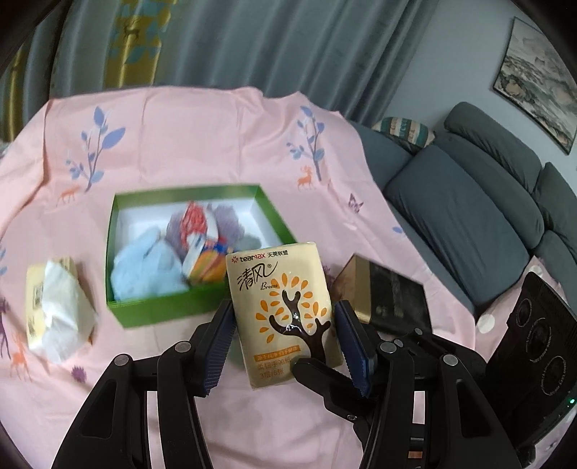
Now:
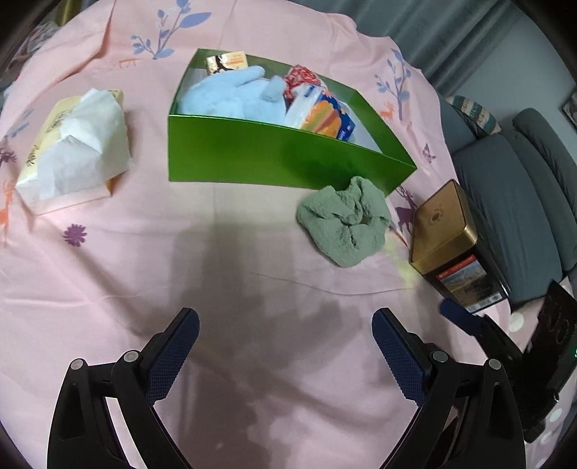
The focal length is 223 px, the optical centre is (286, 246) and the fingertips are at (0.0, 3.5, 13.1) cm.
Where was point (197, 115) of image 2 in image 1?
[123, 300]
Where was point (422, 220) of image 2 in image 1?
[339, 291]
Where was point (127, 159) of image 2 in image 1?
[93, 315]
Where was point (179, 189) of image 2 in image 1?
[132, 334]
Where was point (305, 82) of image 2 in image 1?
[194, 230]
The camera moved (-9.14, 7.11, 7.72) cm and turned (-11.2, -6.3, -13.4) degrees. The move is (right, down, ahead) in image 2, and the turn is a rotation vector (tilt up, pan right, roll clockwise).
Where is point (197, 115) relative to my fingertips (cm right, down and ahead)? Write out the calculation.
Same point in image 1: (123, 300)
Lens distortion: too large to triangulate
Depth by eye ≈ 12.3 cm
Right of the camera ≈ -6.0 cm
Down from the camera ≈ -8.9 cm
From the fingertips = (right, down, depth) - fingertips = (-6.0, -8.9, 12.3) - (0.0, 3.5, 13.1) = (-6.0, -12.4, -0.8) cm
Would the fingertips close on that exact spot? no
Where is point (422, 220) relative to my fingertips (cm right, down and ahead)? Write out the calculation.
Same point in image 1: (339, 291)
Lens distortion: too large to triangulate
Depth by eye ≈ 26.9 cm
Right of the camera ≈ 19.2 cm
Down from the camera ≈ -3.7 cm
From the fingertips = (right, down, depth) - fingertips = (19.2, -3.7, 26.9) - (0.0, 3.5, 13.1) = (19.2, -7.2, 13.8) cm
Would the fingertips close on that exact spot? no
